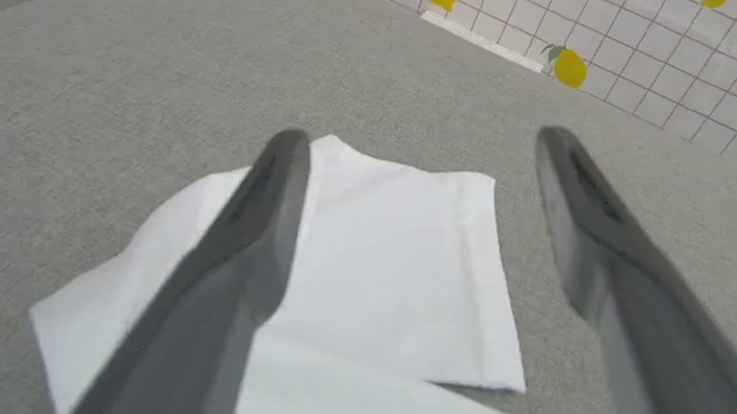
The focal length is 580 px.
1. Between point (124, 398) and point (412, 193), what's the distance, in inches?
8.4 in
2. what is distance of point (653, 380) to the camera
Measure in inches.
Its depth is about 2.6 in.
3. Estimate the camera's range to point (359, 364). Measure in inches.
8.1 in, roughly.
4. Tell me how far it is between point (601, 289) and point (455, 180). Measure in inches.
Somewhere around 8.1 in.
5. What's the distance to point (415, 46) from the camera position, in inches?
Approximately 15.5 in.
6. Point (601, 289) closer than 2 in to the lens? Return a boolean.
false
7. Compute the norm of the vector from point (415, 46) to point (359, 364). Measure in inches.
It comes to 10.0 in.
